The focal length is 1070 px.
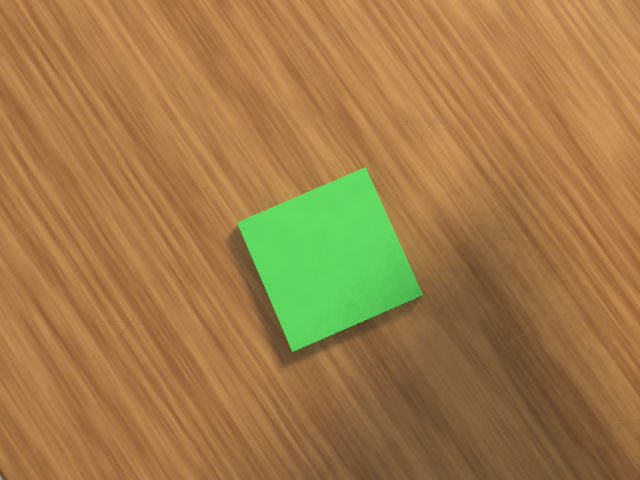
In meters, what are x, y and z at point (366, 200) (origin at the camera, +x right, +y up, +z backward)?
(0.020, 0.017, -0.468)

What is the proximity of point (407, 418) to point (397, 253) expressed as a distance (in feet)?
0.234

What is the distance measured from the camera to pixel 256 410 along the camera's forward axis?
462 millimetres

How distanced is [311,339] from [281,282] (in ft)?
0.092

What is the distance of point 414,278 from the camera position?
0.463 metres

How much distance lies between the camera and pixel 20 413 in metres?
0.464

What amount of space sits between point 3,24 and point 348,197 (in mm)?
178

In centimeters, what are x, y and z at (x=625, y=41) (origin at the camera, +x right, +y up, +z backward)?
(13.8, 9.0, -48.1)

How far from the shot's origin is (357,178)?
470 mm

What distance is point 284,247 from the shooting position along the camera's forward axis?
0.466 m

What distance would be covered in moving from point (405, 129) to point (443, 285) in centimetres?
7.2

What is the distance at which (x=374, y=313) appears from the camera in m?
0.461

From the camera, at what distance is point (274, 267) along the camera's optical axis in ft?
1.525

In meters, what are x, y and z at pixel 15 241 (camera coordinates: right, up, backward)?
(-0.135, -0.001, -0.474)

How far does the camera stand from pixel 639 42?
0.481m

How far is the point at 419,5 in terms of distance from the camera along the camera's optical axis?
48.5 cm

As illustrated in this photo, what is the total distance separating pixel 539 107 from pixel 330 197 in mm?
103

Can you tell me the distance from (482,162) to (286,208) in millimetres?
90
